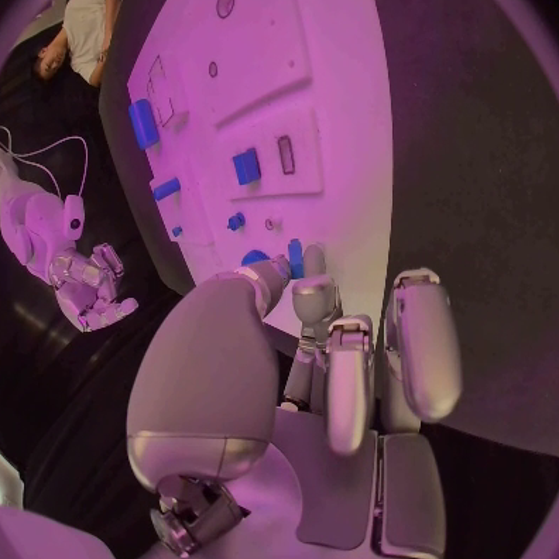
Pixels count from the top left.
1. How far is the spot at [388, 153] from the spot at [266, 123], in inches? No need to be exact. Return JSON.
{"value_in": 4}
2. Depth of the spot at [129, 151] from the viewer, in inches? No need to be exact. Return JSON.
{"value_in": 13}
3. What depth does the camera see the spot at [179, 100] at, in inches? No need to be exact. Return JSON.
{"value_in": 7}
